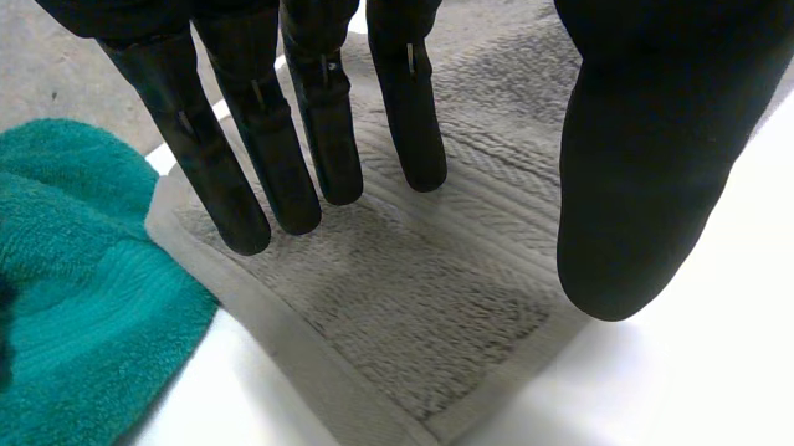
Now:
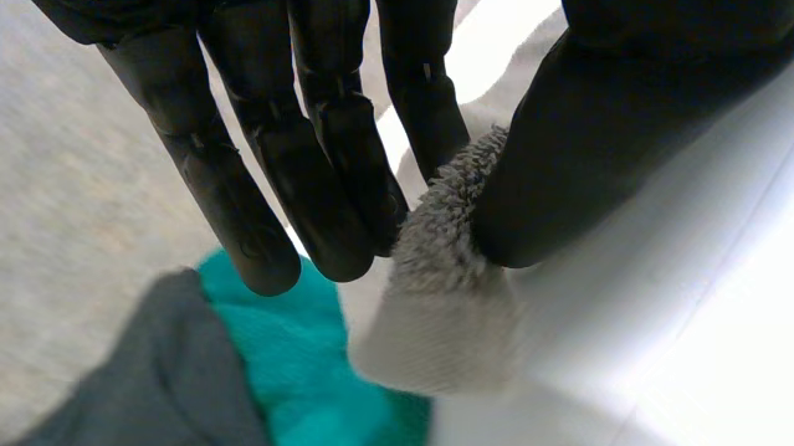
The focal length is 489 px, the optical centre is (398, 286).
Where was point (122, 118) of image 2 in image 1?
out of view
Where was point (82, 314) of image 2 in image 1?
out of view
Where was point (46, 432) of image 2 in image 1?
out of view
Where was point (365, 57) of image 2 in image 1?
out of view
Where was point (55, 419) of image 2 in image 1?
out of view
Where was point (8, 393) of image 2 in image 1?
out of view
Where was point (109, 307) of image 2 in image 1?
out of view
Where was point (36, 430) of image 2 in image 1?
out of view
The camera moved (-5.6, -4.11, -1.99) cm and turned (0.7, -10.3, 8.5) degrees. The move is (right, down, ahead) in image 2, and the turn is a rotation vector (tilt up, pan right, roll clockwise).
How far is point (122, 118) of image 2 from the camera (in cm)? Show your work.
In image 1: out of view, so can't triangulate
Depth by eye ~ 54.6 cm
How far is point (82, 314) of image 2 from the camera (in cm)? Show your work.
In image 1: out of view, so can't triangulate
Depth by eye ~ 56.1 cm
